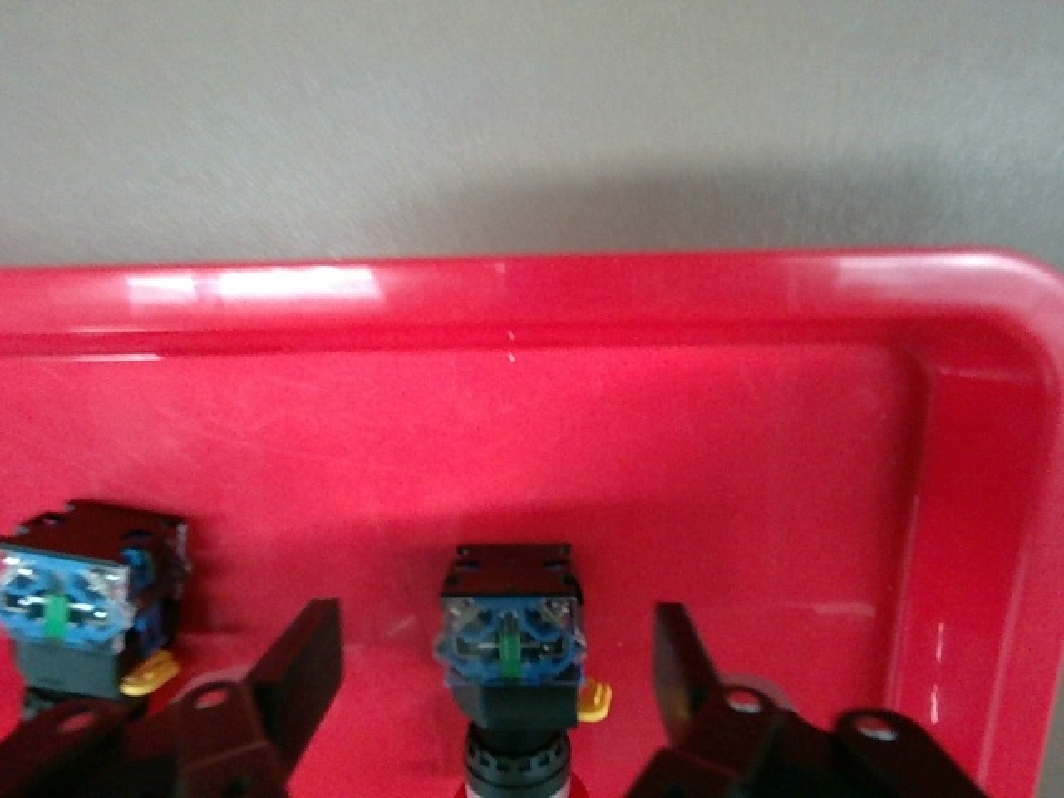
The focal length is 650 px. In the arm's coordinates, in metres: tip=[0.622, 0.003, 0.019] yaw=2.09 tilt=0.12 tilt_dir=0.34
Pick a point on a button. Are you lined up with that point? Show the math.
Button: pixel (509, 624)
Going straight down, the gripper lands at: (496, 649)
Error right in the picture ≈ 0.005 m
Error up in the picture ≈ 0.012 m
Picture right, in the arm's axes = (cos(yaw), sin(yaw)) = (cos(2.09), sin(2.09)) = (-0.496, 0.868)
Picture up, in the arm's axes = (-sin(yaw), cos(yaw)) = (-0.868, -0.496)
Move = error right · picture right + error up · picture up = 0.005 · (-0.496, 0.868) + 0.012 · (-0.868, -0.496) = (-0.013, -0.002) m
Target = tip + move = (0.622, 0.003) + (-0.013, -0.002) = (0.609, 0.001) m
Distance to move = √((-0.013)² + (-0.002)²) = 0.013 m
Lined up (within 0.02 m)? 0.013 < 0.02, so yes
